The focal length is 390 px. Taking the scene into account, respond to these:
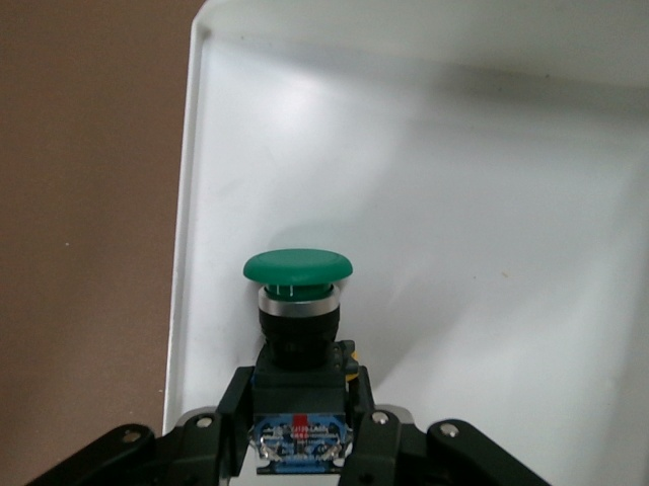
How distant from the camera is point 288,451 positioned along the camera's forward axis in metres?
0.13

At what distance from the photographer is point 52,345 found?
0.25 meters

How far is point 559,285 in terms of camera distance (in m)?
0.17

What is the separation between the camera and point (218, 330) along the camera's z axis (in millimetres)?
169

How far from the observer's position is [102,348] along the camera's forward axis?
24.7 centimetres

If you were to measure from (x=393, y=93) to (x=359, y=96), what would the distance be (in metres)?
0.01

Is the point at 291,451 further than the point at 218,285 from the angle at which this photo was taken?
No

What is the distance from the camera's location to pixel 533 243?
0.545ft

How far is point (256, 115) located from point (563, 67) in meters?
0.12

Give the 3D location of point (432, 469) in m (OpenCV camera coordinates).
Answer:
(0.028, 0.060, 0.103)

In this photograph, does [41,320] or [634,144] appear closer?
[634,144]

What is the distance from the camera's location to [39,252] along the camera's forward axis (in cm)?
23.9

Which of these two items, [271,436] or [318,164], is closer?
[271,436]

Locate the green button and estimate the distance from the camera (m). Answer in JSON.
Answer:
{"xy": [296, 304], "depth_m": 0.127}

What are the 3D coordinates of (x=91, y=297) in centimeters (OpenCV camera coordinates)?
(-14.7, 3.3, 24.4)

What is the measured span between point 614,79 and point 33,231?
0.31 meters

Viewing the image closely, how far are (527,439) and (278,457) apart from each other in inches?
4.72

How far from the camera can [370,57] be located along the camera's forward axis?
6.10 inches
